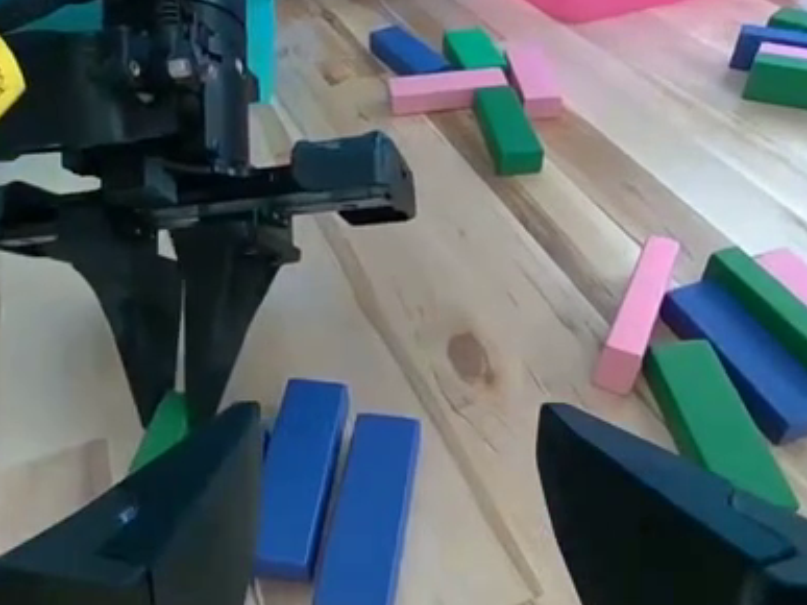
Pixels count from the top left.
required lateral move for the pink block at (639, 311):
right
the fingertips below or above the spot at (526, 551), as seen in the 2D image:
above
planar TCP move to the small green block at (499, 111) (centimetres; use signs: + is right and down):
[8, -3]
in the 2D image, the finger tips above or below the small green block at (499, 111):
below
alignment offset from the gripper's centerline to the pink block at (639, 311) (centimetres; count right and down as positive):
[11, 4]
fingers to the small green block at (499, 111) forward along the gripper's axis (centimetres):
33
